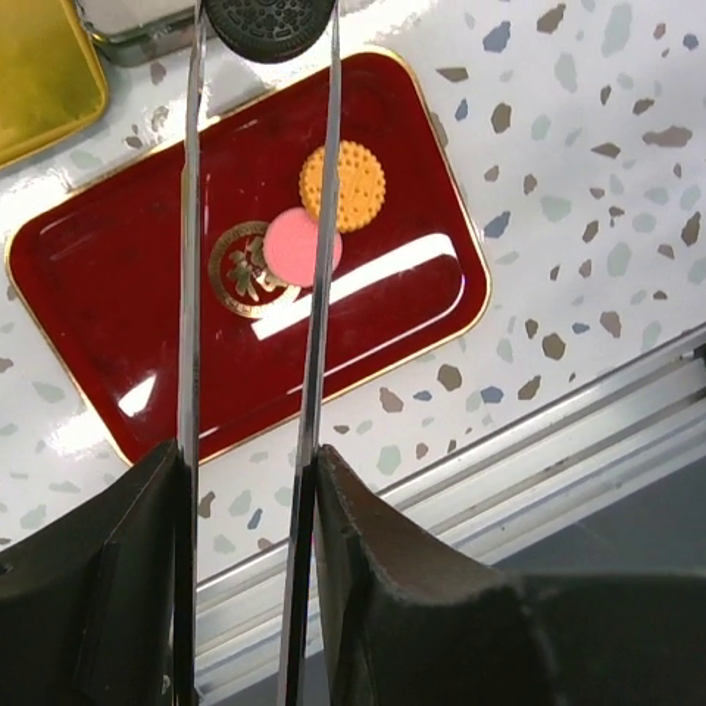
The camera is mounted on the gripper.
<question>With respect to the orange cookie at (362,191), does a leftward slide of the gripper in the camera image move it toward it or away from it?</question>
<answer>away from it</answer>
<question>From the camera's view, to sweep the orange cookie at (362,191) away from the gripper, do you sweep to the left?</question>
<answer>no</answer>
